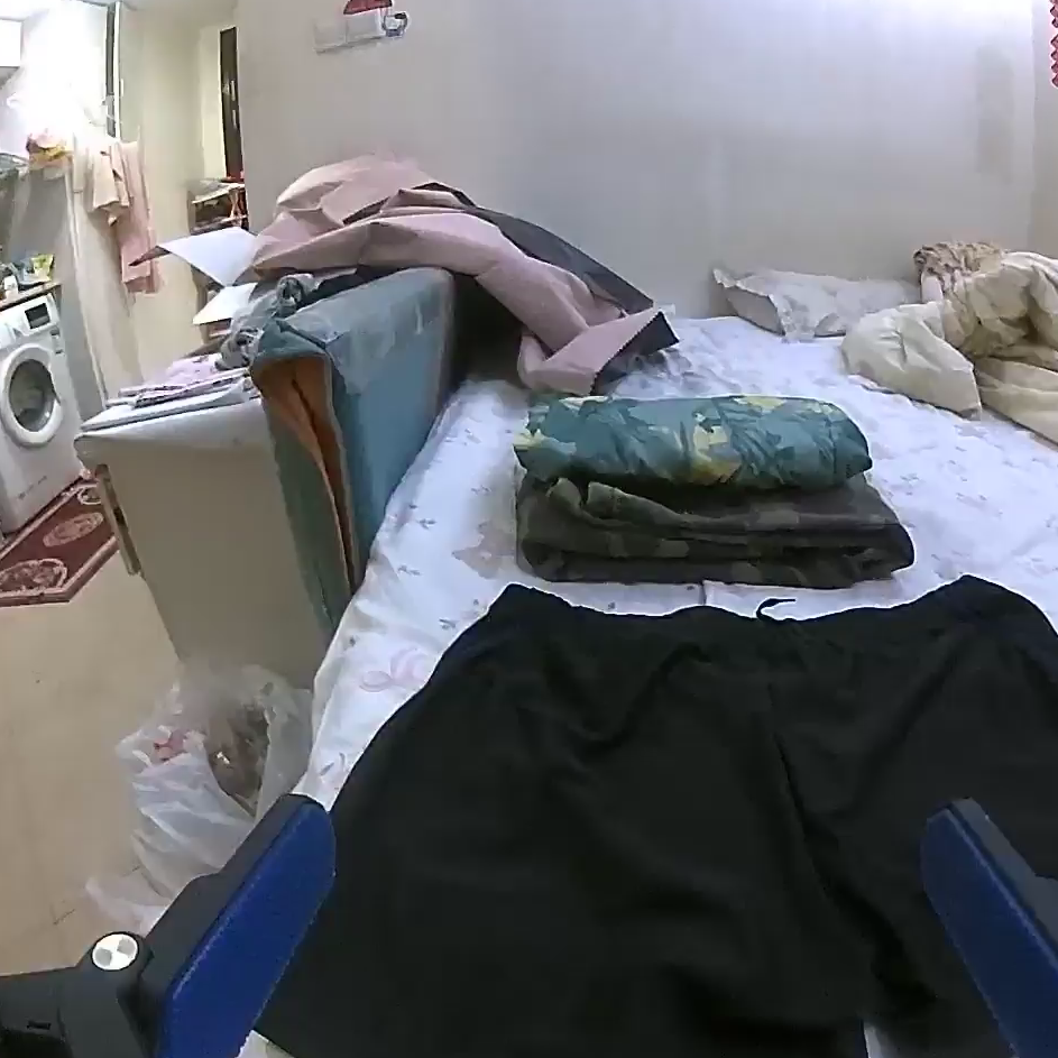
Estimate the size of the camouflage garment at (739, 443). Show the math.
Actual span: about 29.8 cm
Opposite edges: (515, 445), (865, 442)
Apparent span = sqrt((865 - 515)^2 + (445 - 442)^2) = 350 px
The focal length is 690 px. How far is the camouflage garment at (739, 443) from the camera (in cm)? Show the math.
Distance = focal length * actual span / apparent span = 690 * 29.8 / 350 = 58.7 cm
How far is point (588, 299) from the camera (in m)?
1.002
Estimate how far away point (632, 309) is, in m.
1.165
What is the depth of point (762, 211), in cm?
145.1
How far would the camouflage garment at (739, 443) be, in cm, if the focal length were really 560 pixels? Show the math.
Distance = focal length * actual span / apparent span = 560 * 29.8 / 350 = 47.7 cm
